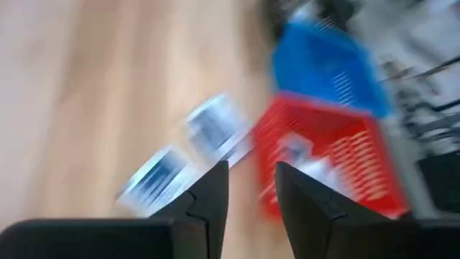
<question>Distance from the end of the fingers to the blue basket at (321, 65), please. (in cm)</question>
<answer>30.7</answer>
<question>Tell me how much farther the gripper must advance to line up with the red basket at (341, 129). (in cm)</question>
<answer>17.7</answer>
<question>Tell me the sideways offset of the red basket at (341, 129) relative to the end effector. (in cm)</question>
<answer>12.7 to the right</answer>
